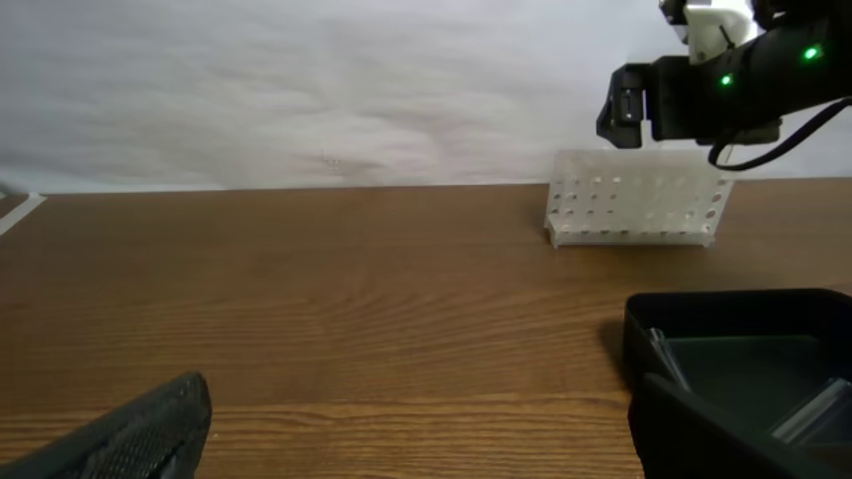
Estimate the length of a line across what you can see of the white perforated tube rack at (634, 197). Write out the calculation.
Real span ≈ 18.6 cm
Opposite edges: (549, 198), (727, 198)
Apparent span = 727 − 549 = 178 px
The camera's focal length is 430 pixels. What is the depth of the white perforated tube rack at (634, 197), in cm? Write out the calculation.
Distance = focal length × real span / apparent span = 430 × 18.6 / 178 = 44.9 cm
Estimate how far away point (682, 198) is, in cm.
45.8
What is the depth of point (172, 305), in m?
0.406
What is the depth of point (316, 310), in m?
0.397
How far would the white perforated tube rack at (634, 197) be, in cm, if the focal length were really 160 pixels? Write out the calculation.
Distance = focal length × real span / apparent span = 160 × 18.6 / 178 = 16.7 cm
